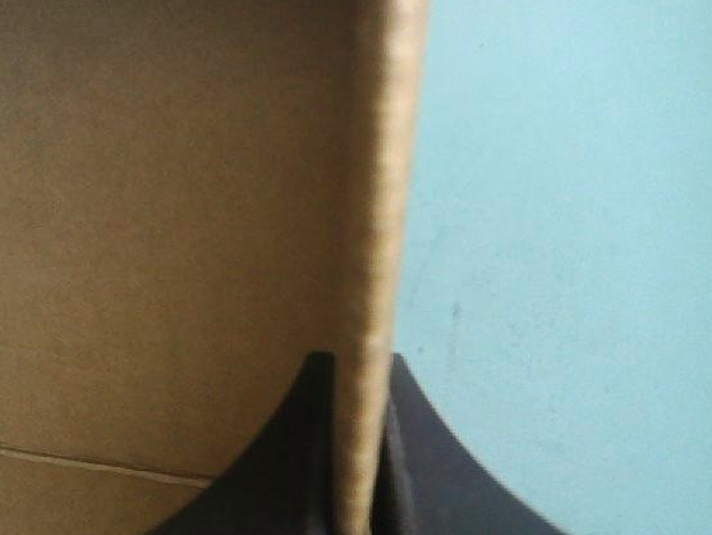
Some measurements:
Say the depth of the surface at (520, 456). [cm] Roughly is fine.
42 cm
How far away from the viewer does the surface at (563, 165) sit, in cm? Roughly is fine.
49 cm
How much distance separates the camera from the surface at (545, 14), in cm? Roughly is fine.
52 cm
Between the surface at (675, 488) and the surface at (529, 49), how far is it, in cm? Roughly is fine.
34 cm
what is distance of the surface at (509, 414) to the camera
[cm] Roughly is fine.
43 cm
